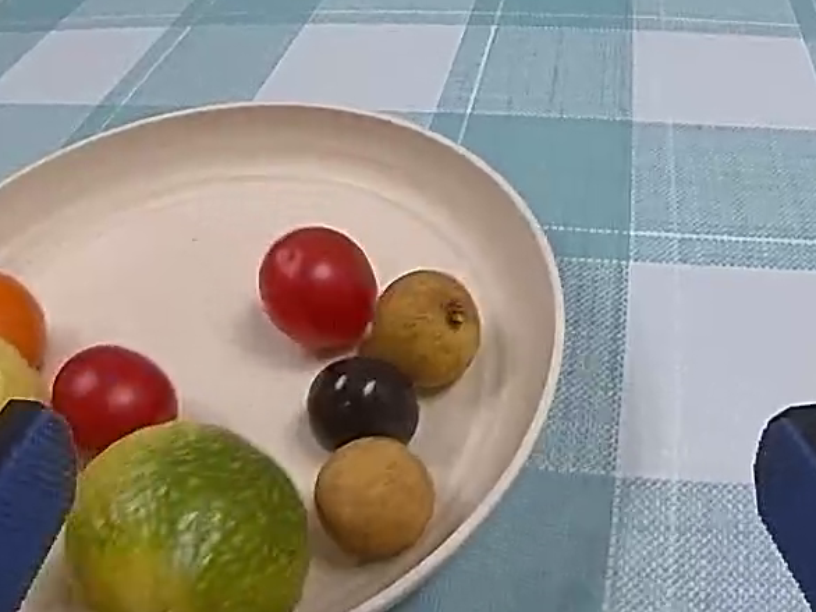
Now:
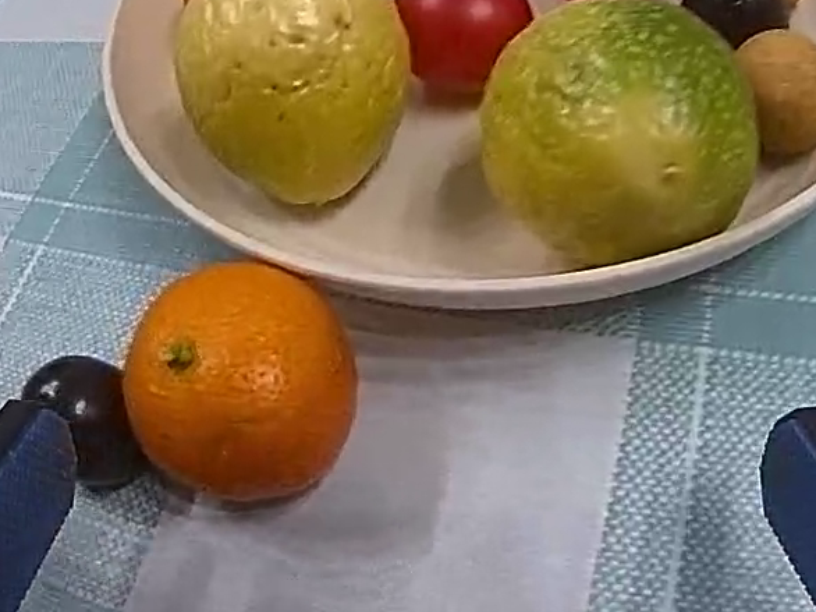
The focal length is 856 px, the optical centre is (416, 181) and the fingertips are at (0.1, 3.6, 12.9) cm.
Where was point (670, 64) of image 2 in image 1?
[179, 520]
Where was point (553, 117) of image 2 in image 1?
[89, 551]
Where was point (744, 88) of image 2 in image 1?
[289, 520]
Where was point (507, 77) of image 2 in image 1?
[76, 501]
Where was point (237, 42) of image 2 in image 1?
out of view
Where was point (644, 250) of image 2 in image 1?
out of view
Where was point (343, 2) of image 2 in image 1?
out of view
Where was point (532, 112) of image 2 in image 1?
[78, 541]
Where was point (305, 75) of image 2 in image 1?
out of view
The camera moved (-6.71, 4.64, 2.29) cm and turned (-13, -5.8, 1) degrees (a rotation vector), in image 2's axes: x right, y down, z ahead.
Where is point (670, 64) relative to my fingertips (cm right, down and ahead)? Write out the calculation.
Match in image 1: (179, 520)
Lens distortion: significant, but it mostly cancels in the depth
Without the rotation = (179, 520) rotated by (13, 5.8, -1) degrees = (285, 309)
Parallax in x = 285 - 670 = -385 px
Pixels from centre = 285 - 416 = -131 px
Depth = (focal length * move right - pixels from centre * move ahead) / parallax = (856 * (-6.71) - (-131) * 2.29) / (-385) = (-5743.76 - (-299.99)) / (-385) = -5443.77 / (-385) = 14.1 cm
Right of the camera = (x - centre x) * depth / focal length = (670 - 416) * 14.1 / 856 = 4.2 cm
Down from the camera = (y - centre y) * depth / focal length = (64 - 181) * 14.1 / 856 = -1.9 cm
Offset = (right, down, depth) - fingertips = (4.2, -1.9, 14.1) - (0.1, 3.6, 12.9) = (4.1, -5.5, 1.2) cm
Would closing now pinch that exact spot? no
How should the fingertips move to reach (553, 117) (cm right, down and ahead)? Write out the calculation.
Match in image 1: (89, 551)
Lens distortion: too large to triangulate
Estimated depth ~ 13.7 cm
Right of the camera = (x - centre x) * depth / focal length = (553 - 416) * 13.7 / 856 = 2.2 cm
Down from the camera = (y - centre y) * depth / focal length = (117 - 181) * 13.7 / 856 = -1.0 cm
Offset = (right, down, depth) - fingertips = (2.2, -1.0, 13.7) - (0.1, 3.6, 12.9) = (2.1, -4.6, 0.8) cm
Would closing now pinch that exact spot? no
